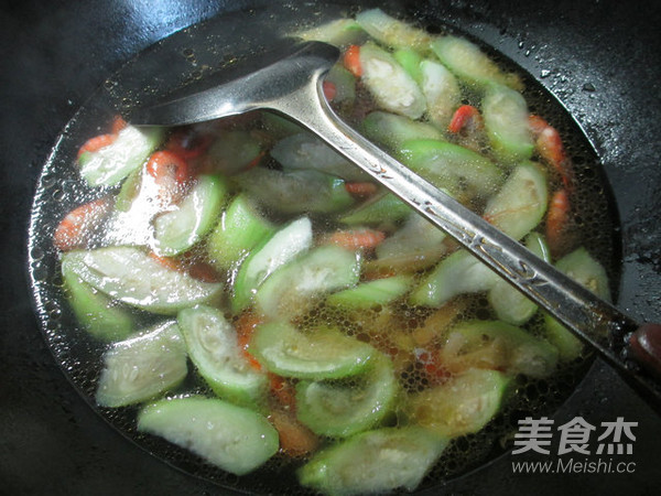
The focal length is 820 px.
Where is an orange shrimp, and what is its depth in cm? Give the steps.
Location: (551, 147)
Opposite edges: (532, 115), (570, 186)
Apparent span = √((570 - 532)² + (186 - 115)²) = 81 px
Real span ≈ 3.8 cm
Distance from the camera = focal length × real span / apparent span = 820 × 3.8 / 81 = 38.5 cm
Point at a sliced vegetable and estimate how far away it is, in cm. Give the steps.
Location: (139, 279)
Opposite edges: (64, 258), (216, 297)
Apparent span = √((216 - 64)² + (297 - 258)²) = 157 px
Real span ≈ 6.6 cm
Distance from the camera = focal length × real span / apparent span = 820 × 6.6 / 157 = 34.5 cm
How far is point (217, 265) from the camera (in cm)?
35.1
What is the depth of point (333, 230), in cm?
35.6
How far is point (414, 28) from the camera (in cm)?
43.4
